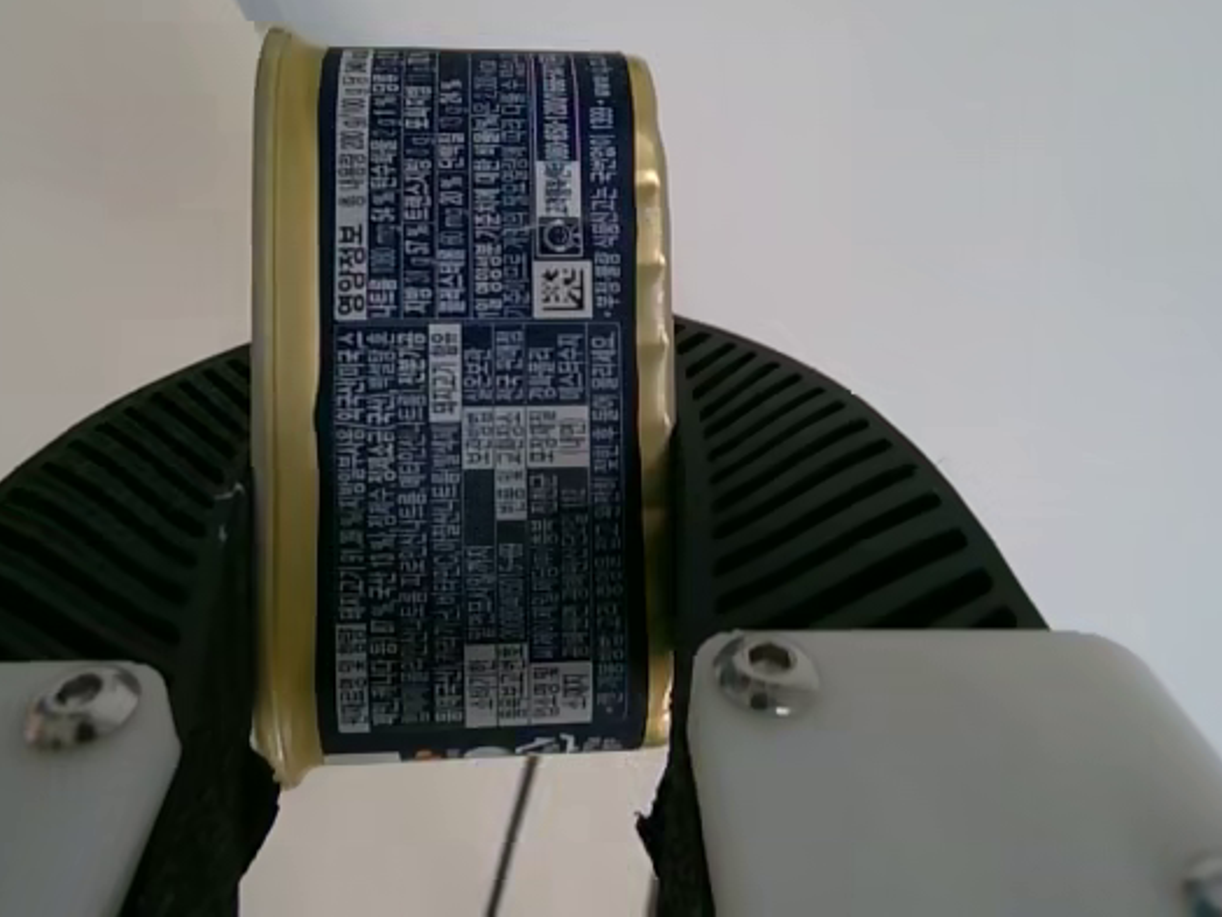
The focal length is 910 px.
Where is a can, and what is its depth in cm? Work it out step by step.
Position in the image: (462, 276)
Edge pixels: (462, 52), (462, 754)
Size in the image = 754 - 52 = 702 px
Actual size: about 8.0 cm
Distance from the camera = focal length * actual size / size in the image = 910 * 8.0 / 702 = 10.4 cm
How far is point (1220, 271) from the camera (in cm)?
55.9
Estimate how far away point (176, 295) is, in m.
0.485
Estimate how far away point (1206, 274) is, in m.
0.563
